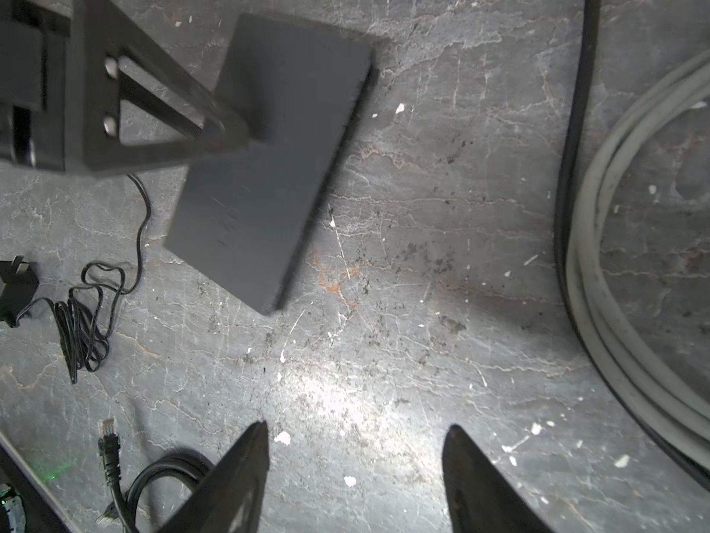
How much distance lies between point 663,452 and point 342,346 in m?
0.163

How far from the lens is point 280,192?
192mm

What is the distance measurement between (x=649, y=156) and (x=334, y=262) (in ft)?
0.557

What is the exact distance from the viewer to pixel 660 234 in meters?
0.139

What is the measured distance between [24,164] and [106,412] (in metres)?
0.247

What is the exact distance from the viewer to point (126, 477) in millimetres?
261

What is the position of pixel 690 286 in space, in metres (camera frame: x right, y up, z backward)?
(0.152, -0.009, -0.135)

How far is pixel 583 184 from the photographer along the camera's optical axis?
0.436 feet

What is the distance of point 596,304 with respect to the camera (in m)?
0.129

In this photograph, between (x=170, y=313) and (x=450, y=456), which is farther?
(x=170, y=313)

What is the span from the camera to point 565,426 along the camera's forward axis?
5.90 inches

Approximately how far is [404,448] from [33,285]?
0.399 m

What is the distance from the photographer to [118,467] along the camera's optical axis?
0.235 m

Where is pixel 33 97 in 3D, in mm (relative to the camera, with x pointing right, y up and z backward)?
(-117, 58, -109)

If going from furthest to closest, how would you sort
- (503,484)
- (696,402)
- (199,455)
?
(199,455) → (696,402) → (503,484)

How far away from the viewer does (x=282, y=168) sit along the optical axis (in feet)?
0.626

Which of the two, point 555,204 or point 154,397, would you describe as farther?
point 154,397
